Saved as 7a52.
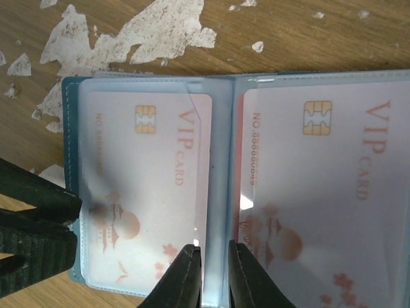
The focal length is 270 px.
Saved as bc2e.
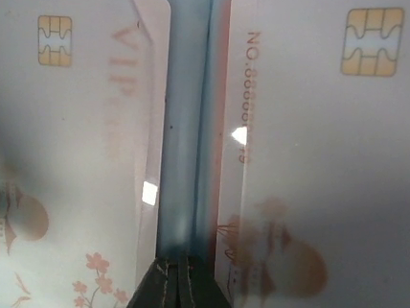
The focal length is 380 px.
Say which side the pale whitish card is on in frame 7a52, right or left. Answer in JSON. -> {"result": "right"}
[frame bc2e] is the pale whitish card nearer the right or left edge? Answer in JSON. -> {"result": "left"}
